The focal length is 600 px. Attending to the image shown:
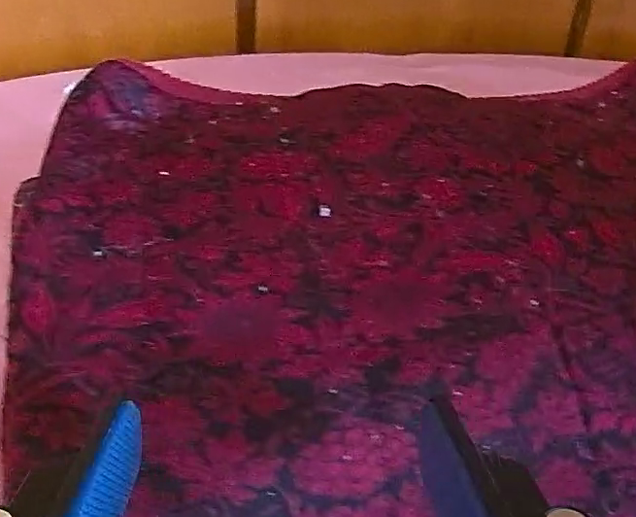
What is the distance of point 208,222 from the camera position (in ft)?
0.602

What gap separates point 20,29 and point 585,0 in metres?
0.595

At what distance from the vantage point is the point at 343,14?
0.538 meters

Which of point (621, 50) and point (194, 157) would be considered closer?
point (194, 157)

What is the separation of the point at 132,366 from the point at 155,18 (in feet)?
1.410

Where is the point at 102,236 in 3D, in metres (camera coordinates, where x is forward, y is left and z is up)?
(0.175, 0.066, 0.007)

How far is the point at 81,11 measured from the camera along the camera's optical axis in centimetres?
46.0

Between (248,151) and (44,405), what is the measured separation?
115 millimetres

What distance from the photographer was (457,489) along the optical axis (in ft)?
0.296

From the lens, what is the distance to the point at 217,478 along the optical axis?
129 millimetres

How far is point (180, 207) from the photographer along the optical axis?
0.615ft

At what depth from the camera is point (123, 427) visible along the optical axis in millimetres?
103

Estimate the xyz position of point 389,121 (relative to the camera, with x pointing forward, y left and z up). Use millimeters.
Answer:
(230, -29, 54)

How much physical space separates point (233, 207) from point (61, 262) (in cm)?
5.7

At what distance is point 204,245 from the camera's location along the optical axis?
0.579ft

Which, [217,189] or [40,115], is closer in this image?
[217,189]

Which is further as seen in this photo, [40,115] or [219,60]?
[219,60]
